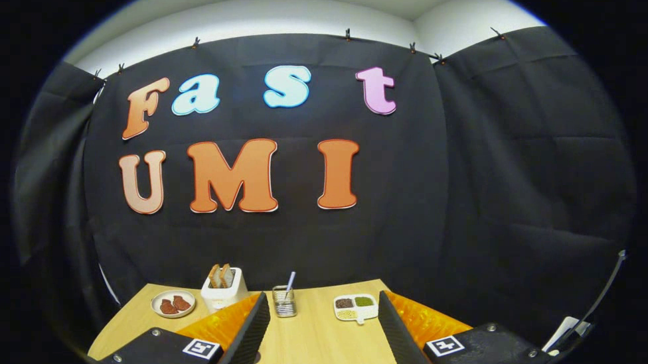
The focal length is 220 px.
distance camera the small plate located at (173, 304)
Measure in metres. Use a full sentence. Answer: The small plate located at (173, 304) has a depth from the camera of 0.528 metres.
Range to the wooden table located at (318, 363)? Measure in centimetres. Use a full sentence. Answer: From where the picture was taken, the wooden table located at (318, 363) is about 35.6 centimetres away.
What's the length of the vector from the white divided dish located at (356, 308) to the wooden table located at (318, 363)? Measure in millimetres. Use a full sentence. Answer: Measured point to point, the white divided dish located at (356, 308) and the wooden table located at (318, 363) are 277 millimetres apart.
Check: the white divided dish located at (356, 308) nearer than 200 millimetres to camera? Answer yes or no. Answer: No
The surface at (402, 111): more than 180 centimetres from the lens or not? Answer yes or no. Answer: No
